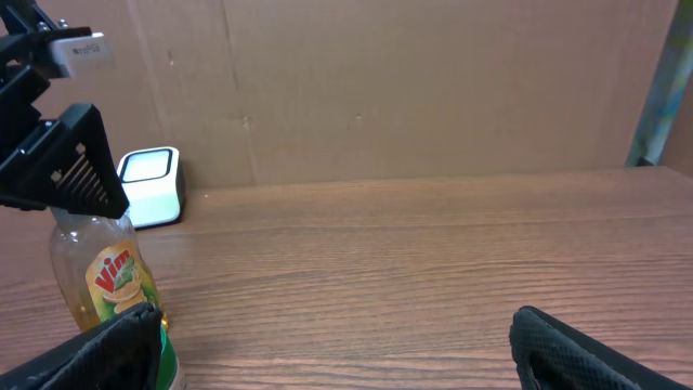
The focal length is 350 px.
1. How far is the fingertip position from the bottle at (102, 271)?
23.7 centimetres
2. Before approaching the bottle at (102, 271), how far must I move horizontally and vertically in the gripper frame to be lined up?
17.6 centimetres to the left, then 8.5 centimetres down
